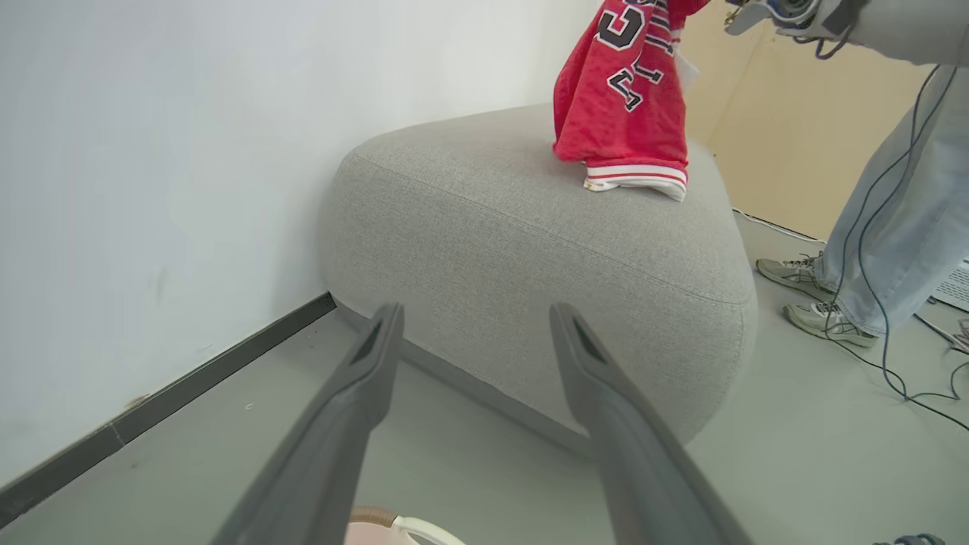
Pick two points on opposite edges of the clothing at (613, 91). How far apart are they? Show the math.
True size ≈ 14.3 cm
Opposite edges: (555, 85), (683, 99)
Size in the image = √((683 - 555)² + (99 - 85)²) = 129 px
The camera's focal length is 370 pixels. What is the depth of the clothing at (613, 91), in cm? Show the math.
Depth = focal length × true size / size in the image = 370 × 14.3 / 129 = 41.0 cm
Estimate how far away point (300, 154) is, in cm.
47.5
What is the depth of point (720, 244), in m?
0.401
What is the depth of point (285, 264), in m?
0.534
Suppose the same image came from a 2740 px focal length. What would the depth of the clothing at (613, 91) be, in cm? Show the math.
Depth = focal length × true size / size in the image = 2740 × 14.3 / 129 = 303.7 cm
